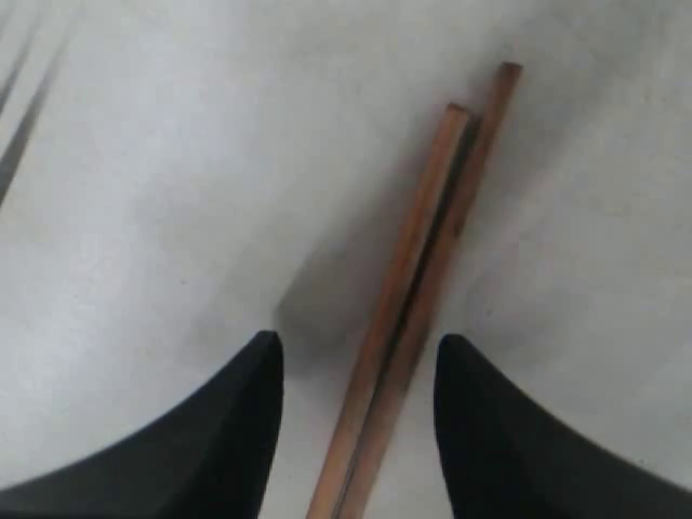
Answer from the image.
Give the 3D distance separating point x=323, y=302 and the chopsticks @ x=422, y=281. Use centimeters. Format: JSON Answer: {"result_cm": 2.3}
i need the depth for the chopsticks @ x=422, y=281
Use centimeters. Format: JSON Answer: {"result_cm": 12.1}
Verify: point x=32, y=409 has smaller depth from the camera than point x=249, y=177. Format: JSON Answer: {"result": false}
